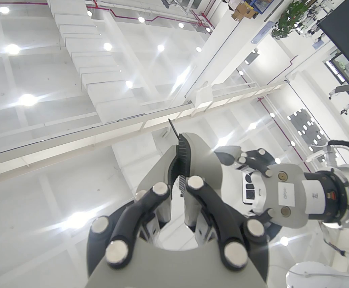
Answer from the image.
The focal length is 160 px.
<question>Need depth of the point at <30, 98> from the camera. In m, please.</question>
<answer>4.50 m</answer>
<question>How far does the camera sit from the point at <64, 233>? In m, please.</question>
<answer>3.82 m</answer>
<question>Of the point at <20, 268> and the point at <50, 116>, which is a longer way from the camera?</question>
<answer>the point at <50, 116></answer>
